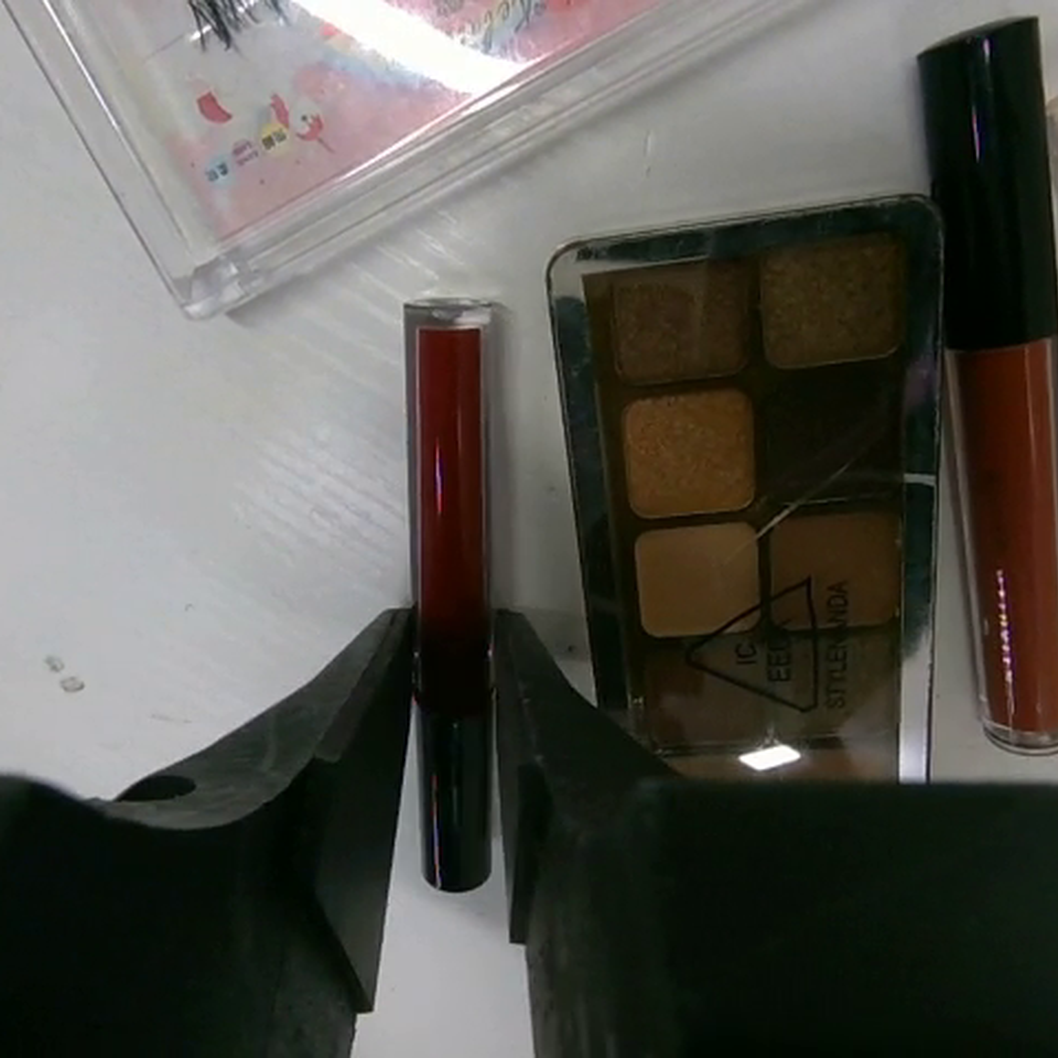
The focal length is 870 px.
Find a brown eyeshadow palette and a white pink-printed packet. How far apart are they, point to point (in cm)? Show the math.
Brown eyeshadow palette: at (752, 463), depth ≈ 12.9 cm
White pink-printed packet: at (402, 113), depth ≈ 12.2 cm
Difference in the image plane ≈ 7.1 cm
Depth difference = 12.9 - 12.2 = 0.7 cm
Distance = √(difference in the image plane² + depth difference²) = √(7.1² + 0.7²) = 7.1 cm
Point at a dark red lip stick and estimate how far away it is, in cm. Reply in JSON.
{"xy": [448, 488], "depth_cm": 13.4}
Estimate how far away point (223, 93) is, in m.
0.124
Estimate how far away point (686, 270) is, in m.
0.120
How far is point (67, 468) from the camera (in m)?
0.149
